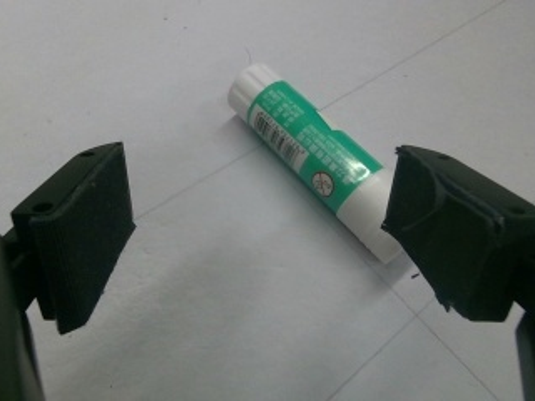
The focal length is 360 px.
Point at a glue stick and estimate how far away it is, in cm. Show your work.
Location: (346, 179)
Edge pixels: (302, 180), (346, 136)
Size in the image = sqrt((346 - 302)^2 + (180 - 136)^2) = 62 px
Actual size ≈ 2.3 cm
Depth = focal length * actual size / size in the image = 360 * 2.3 / 62 = 13.4 cm
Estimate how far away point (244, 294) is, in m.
0.13
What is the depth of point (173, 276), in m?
0.13
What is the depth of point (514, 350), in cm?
12.3
